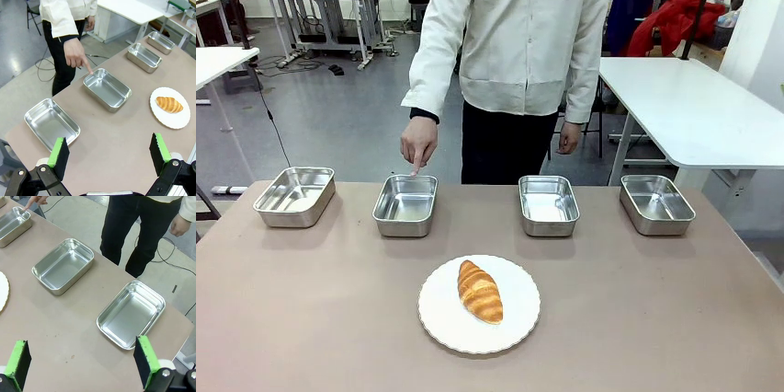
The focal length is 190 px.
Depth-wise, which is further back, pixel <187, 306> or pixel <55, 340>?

pixel <187, 306>

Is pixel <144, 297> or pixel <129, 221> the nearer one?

pixel <144, 297>

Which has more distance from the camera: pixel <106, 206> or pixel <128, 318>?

pixel <106, 206>

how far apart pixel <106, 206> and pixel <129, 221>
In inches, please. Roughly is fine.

around 50 in

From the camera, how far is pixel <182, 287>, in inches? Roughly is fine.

around 63 in

